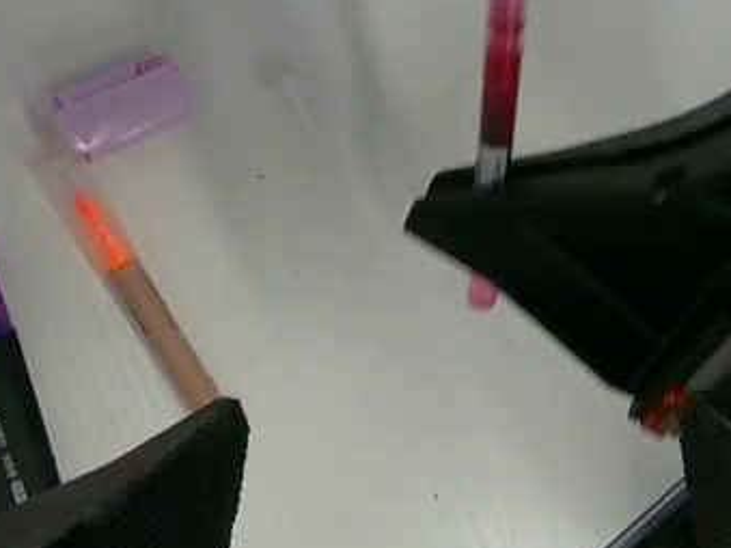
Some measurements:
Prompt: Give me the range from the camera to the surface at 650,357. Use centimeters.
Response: approximately 22.1cm

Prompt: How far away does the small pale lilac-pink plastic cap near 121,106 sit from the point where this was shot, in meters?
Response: approximately 0.276m

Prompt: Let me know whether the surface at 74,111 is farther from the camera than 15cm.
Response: yes

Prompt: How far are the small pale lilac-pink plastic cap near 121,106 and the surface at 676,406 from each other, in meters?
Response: approximately 0.189m

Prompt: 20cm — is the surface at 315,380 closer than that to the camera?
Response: no

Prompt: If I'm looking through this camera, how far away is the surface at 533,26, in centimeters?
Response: approximately 38.5cm

